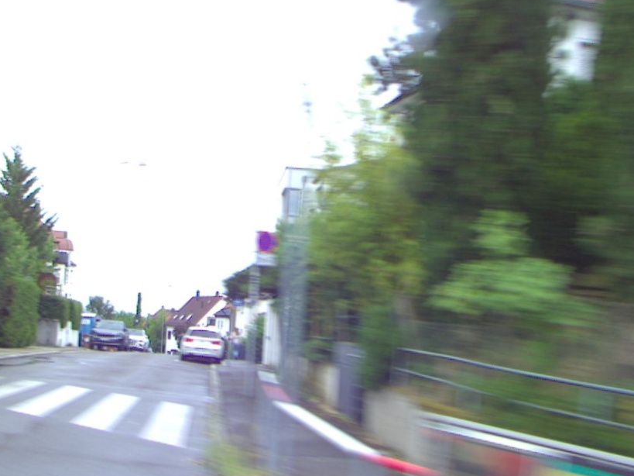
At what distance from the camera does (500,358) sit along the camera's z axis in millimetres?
6693

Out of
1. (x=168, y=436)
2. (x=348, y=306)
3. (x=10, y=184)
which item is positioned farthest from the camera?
(x=10, y=184)

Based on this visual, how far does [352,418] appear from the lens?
36.3ft

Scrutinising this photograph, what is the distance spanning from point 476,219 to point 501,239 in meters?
0.40

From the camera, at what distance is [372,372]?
30.2 feet

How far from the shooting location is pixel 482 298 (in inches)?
298

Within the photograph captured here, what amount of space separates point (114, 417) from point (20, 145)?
38.0 metres

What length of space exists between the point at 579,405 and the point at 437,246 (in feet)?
8.04

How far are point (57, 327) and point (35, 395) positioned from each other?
26.8m

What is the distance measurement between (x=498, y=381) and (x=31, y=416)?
21.0 feet

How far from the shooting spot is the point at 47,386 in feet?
46.6

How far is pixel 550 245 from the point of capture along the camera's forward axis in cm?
879

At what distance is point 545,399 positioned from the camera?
5.98 meters

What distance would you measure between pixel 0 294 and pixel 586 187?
2063 cm

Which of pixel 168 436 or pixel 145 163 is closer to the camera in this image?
pixel 168 436

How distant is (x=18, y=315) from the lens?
86.8 feet

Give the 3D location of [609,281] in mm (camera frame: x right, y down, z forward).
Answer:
(2848, 442, 8050)

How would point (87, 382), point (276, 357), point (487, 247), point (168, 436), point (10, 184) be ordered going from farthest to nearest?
1. point (10, 184)
2. point (276, 357)
3. point (87, 382)
4. point (168, 436)
5. point (487, 247)

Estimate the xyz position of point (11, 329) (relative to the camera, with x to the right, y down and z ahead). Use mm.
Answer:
(-10913, 3087, 26007)

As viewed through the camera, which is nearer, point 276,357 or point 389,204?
point 389,204

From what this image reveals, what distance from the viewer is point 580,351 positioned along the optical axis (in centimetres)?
691

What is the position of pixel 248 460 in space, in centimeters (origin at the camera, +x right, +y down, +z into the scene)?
(-64, 198, 692)
